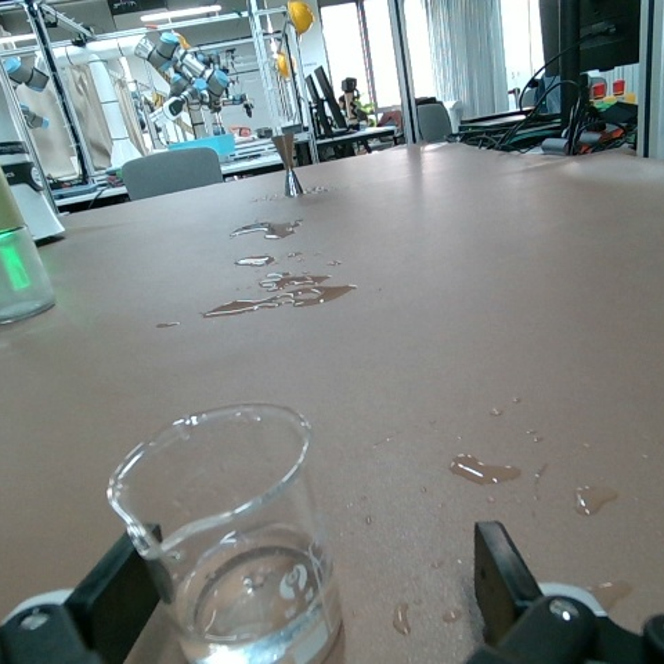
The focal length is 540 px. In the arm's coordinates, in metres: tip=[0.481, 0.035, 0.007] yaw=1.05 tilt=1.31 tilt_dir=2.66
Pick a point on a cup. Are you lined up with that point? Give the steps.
Cup: pixel (210, 497)
Spot straight below the gripper: (319, 529)
Gap right in the image ≈ -0.027 m
Gap up in the image ≈ -0.006 m (measured parallel to the ground, though from here the point appears above the landing spot)
Image right, in the arm's axes = (cos(yaw), sin(yaw)) = (cos(1.05), sin(1.05)) = (0.498, 0.867)
Image up, in the arm's axes = (-sin(yaw), cos(yaw)) = (-0.867, 0.498)
Move = gap right · image right + gap up · image up = -0.027 · (0.498, 0.867) + (-0.006) · (-0.867, 0.498) = (-0.008, -0.026) m
New position = tip + move = (0.481, 0.035) + (-0.008, -0.026) = (0.473, 0.009) m
Distance to move = √((-0.008)² + (-0.026)²) = 0.027 m
Lined up (within 0.02 m)? 0.027 ≥ 0.02, so no
